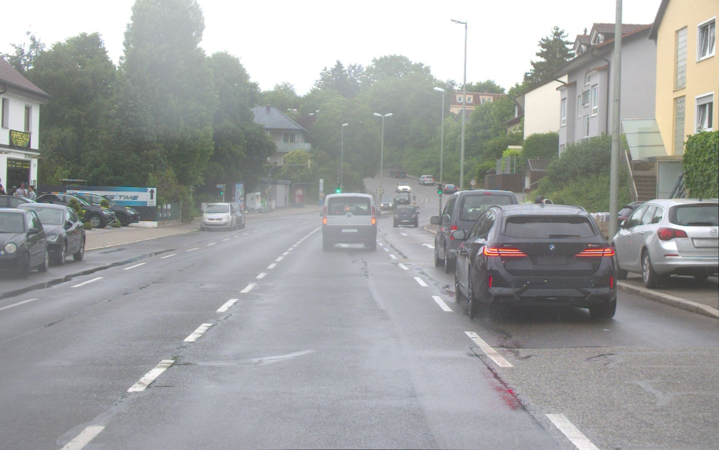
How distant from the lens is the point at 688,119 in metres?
53.2

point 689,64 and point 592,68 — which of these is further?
point 592,68

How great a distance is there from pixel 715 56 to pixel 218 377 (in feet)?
137

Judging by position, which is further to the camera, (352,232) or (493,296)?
(352,232)

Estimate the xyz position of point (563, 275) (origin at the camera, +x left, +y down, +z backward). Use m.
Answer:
(-2.53, 0.67, -15.69)

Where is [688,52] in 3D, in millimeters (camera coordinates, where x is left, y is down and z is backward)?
(-13749, -6904, -53227)

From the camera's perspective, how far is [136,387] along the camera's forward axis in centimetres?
1082

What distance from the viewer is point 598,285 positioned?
618 inches

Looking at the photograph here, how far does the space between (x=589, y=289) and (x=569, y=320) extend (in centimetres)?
45

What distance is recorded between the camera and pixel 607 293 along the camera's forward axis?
15.6 meters

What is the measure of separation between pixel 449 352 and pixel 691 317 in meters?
5.17

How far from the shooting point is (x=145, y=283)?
981 inches

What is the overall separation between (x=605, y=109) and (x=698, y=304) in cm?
5221

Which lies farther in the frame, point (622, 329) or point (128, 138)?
point (128, 138)

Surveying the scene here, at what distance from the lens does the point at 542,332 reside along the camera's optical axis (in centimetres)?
1562

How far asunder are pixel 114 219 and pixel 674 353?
51239 millimetres

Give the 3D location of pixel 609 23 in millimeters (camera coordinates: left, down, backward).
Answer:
(-13845, -10765, -70519)

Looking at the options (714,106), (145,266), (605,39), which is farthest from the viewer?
(605,39)

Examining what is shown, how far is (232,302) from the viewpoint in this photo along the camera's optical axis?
19.7m

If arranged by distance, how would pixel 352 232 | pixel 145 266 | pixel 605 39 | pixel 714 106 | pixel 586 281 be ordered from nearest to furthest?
1. pixel 586 281
2. pixel 145 266
3. pixel 352 232
4. pixel 714 106
5. pixel 605 39

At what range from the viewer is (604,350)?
44.4 ft

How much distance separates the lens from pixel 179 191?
73431mm

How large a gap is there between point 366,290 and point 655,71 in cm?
4731
